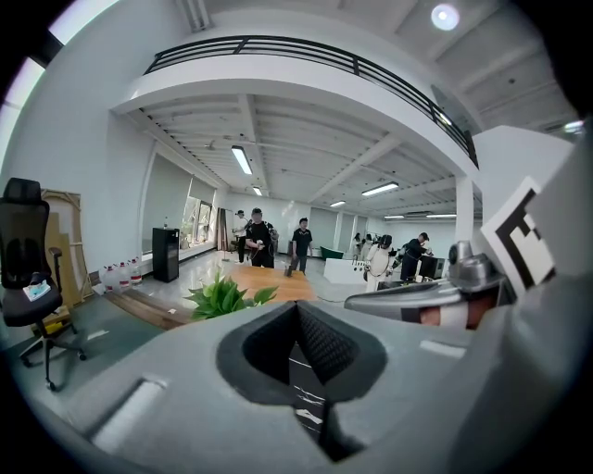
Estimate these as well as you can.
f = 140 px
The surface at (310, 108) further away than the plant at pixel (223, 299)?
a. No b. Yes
b.

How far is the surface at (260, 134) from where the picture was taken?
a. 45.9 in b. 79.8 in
b.

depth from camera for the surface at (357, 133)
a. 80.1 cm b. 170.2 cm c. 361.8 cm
b.

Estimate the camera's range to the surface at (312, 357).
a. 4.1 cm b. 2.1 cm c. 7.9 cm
c.

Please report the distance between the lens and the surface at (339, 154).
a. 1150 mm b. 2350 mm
b.

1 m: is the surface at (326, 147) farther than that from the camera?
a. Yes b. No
a.

